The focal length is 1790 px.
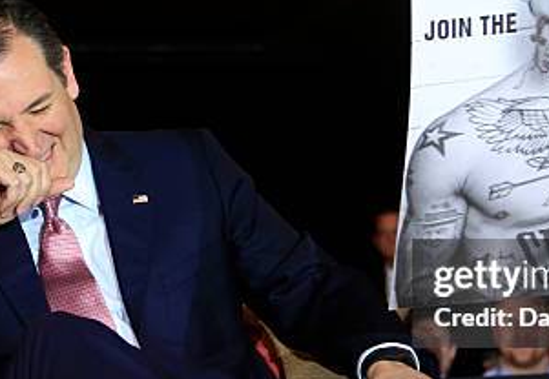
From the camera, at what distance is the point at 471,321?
2.53 metres

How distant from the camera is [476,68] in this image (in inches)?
99.0

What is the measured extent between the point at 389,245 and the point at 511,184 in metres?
5.62

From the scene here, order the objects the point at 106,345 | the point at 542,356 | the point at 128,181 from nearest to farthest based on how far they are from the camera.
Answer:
the point at 106,345 < the point at 128,181 < the point at 542,356

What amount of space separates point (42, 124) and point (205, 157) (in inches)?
12.2

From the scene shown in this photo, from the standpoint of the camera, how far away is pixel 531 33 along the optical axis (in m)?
2.51

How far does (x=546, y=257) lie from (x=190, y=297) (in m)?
0.57

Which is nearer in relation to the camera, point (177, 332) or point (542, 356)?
point (177, 332)

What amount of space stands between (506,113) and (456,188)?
127 millimetres

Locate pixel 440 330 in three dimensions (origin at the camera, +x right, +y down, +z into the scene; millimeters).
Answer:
(241, 205, 2590)

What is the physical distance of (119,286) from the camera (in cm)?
272

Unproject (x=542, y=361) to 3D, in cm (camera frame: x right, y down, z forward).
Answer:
(82, 52, 543)

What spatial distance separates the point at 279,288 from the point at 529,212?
483 millimetres

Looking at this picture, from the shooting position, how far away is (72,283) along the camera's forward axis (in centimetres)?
271

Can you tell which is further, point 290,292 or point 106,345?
point 290,292

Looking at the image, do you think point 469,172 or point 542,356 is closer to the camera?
point 469,172

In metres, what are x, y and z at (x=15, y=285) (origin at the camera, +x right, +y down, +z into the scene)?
(-0.39, 0.14, 2.67)

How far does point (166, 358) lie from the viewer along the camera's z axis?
271cm

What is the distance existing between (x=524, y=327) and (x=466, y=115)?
32 cm

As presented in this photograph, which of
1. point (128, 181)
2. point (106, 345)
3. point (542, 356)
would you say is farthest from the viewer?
point (542, 356)

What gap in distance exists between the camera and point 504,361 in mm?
5482

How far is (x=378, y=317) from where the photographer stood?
2656 millimetres

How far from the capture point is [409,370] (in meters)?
2.52
